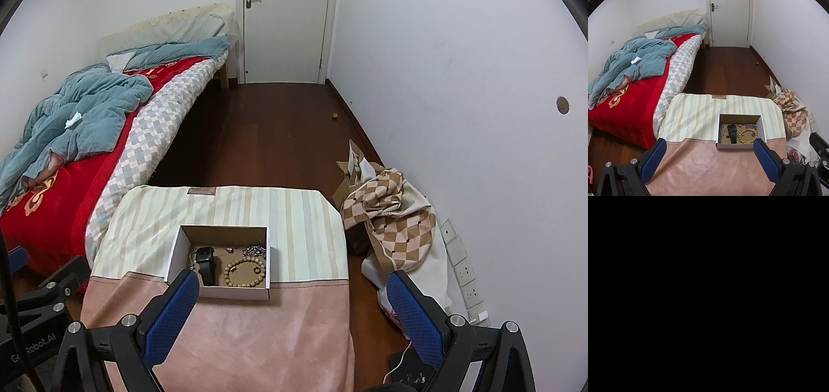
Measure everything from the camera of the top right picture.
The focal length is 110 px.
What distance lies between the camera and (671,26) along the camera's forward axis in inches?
67.33

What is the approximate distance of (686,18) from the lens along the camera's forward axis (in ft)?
5.279

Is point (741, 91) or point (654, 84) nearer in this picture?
point (654, 84)

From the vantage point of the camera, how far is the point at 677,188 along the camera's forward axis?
0.267 metres

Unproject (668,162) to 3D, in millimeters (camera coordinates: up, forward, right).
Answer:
(-238, 324, -155)

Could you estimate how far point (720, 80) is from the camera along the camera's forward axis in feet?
4.432

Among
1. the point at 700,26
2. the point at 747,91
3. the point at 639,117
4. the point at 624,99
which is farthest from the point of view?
the point at 700,26

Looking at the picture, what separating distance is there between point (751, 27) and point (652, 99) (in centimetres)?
234.8

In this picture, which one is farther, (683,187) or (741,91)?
(741,91)

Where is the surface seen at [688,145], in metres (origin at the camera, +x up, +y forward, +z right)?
(-0.186, 0.375, -0.078)

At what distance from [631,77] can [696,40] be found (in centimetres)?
97.2

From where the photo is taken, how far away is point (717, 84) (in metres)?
1.310

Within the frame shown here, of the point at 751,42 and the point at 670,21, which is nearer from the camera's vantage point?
the point at 670,21

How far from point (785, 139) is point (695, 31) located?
1.754 m

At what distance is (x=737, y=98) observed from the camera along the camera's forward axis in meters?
0.534

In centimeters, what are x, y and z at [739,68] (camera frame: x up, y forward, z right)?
(46.3, 154.6, 47.0)

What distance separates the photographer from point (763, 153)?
8.0 cm

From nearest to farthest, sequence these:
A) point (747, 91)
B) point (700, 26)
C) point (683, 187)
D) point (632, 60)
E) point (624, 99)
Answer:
point (683, 187), point (624, 99), point (632, 60), point (747, 91), point (700, 26)

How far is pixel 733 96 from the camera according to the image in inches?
21.72

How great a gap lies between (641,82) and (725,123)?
2.026ft

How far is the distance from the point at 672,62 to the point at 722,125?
2.092ft

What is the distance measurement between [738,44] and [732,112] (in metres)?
2.190

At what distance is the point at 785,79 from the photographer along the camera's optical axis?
3.377ft
